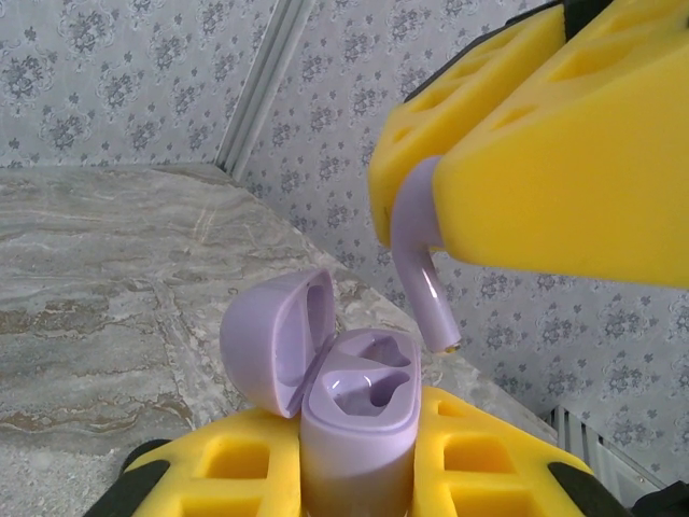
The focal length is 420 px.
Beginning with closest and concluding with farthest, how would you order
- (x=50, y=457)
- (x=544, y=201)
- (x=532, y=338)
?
1. (x=544, y=201)
2. (x=50, y=457)
3. (x=532, y=338)

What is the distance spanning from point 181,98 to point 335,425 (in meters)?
0.708

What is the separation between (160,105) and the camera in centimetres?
63.8

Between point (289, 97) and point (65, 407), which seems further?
point (289, 97)

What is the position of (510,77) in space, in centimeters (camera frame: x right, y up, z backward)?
(3.2, 3.6, -8.4)

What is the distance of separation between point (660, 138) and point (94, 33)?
0.619 meters

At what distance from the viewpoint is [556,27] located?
0.294 ft

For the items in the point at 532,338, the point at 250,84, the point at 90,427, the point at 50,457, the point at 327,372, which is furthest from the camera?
the point at 250,84

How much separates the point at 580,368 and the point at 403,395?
2.254 ft

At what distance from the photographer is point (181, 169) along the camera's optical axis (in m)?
0.692

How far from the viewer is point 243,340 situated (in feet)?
0.226

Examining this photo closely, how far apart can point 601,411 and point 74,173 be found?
82.6cm

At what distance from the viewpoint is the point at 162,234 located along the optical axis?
52.2 cm

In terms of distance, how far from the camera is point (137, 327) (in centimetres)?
38.9

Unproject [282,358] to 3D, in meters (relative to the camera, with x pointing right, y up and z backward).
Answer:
(-0.012, -0.017, -0.074)

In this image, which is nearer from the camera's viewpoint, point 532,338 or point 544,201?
point 544,201

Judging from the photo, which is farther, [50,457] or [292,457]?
[50,457]

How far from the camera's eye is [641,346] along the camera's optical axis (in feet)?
1.987

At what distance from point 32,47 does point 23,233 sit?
210mm

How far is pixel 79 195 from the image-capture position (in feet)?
1.650

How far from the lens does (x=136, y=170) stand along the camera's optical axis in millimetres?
616

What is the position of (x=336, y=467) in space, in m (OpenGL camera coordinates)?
(-0.002, -0.033, -0.065)

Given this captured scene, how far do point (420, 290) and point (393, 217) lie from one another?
0.013 meters
